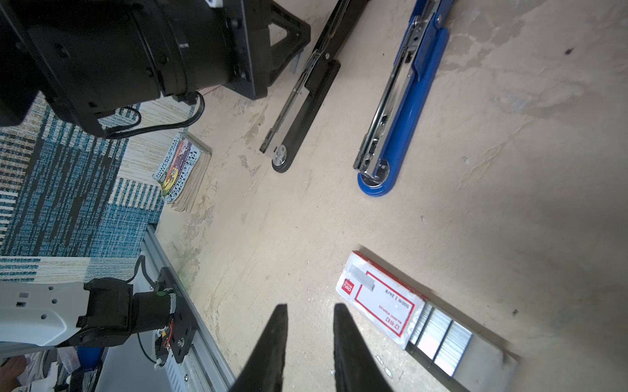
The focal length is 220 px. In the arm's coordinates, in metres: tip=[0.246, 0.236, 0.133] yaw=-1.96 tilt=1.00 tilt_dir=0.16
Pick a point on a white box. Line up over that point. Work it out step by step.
White box: at (380, 296)
Spot straight below the gripper: (396, 298)
Error right in the picture ≈ -0.013 m
Error up in the picture ≈ 0.001 m
Picture right, in the arm's axes = (cos(yaw), sin(yaw)) = (cos(-1.96), sin(-1.96)) = (-0.379, -0.925)
Picture up, in the arm's axes = (-sin(yaw), cos(yaw)) = (0.925, -0.379)
Move = error right × picture right + error up × picture up = -0.013 × (-0.379, -0.925) + 0.001 × (0.925, -0.379) = (0.006, 0.012) m
Goal = tip + move = (0.246, 0.236) + (0.006, 0.012) = (0.252, 0.248) m
Length of the move = √(0.006² + 0.012²) = 0.013 m
Lined up before moving (within 0.02 m)? 0.013 < 0.02, so yes
